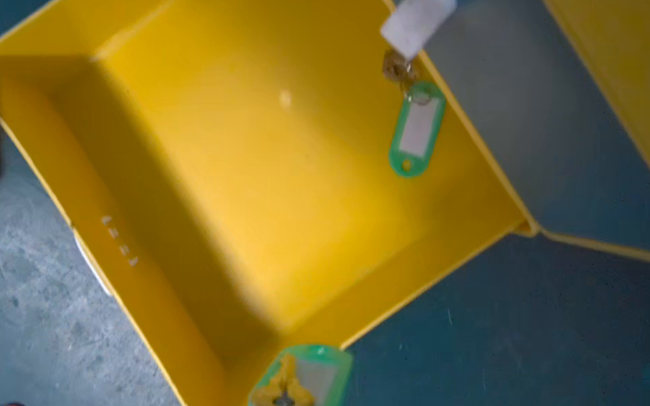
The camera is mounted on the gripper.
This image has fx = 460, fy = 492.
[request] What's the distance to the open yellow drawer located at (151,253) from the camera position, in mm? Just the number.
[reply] 245
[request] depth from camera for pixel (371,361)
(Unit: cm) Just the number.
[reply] 26.5
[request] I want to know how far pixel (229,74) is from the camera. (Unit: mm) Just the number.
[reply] 253
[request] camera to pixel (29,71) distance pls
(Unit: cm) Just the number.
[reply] 20.9
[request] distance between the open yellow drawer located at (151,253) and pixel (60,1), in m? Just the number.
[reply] 0.122
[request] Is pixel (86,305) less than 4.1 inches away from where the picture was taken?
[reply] Nope
